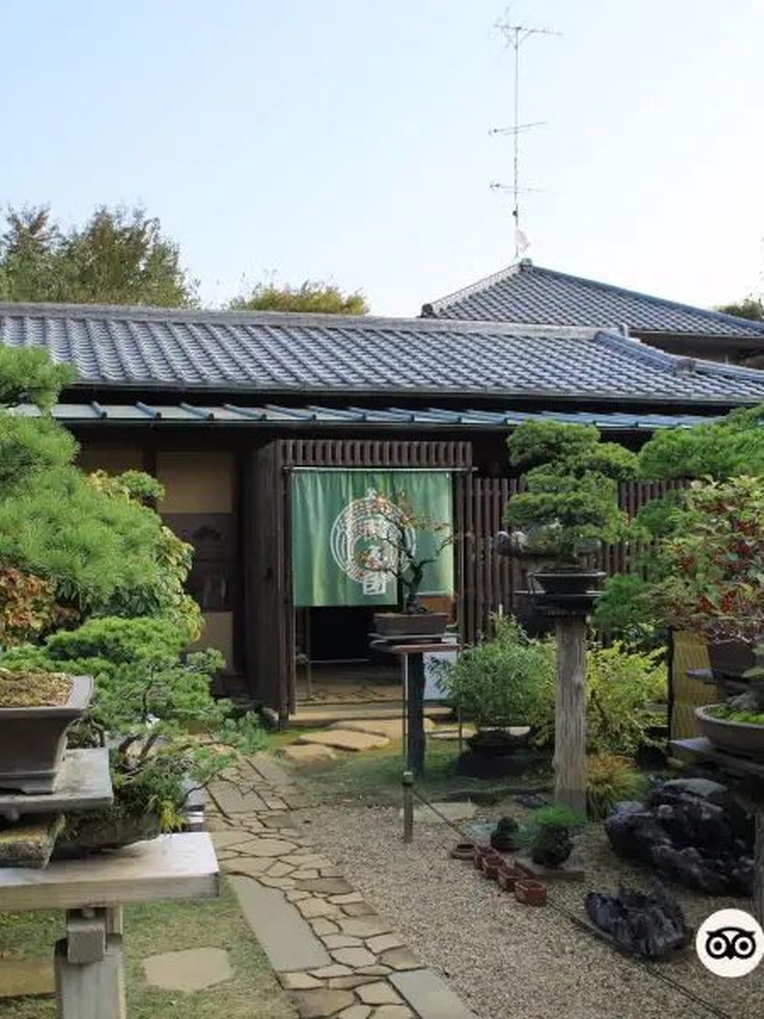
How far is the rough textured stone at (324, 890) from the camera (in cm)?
559.4
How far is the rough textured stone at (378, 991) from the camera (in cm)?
422.7
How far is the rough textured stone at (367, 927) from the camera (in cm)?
500.4
